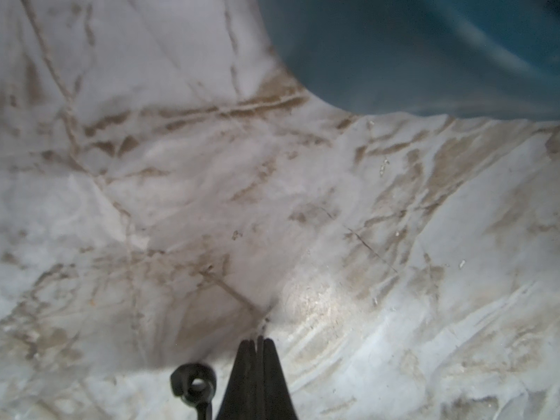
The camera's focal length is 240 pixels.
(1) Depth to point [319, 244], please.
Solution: ~0.098 meters
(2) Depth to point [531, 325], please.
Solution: ~0.128 meters
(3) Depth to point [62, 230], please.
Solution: ~0.076 meters
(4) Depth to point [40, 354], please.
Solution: ~0.081 meters
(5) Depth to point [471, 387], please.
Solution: ~0.128 meters
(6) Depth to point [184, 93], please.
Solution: ~0.079 meters
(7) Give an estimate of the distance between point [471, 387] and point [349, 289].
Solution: ~0.089 meters
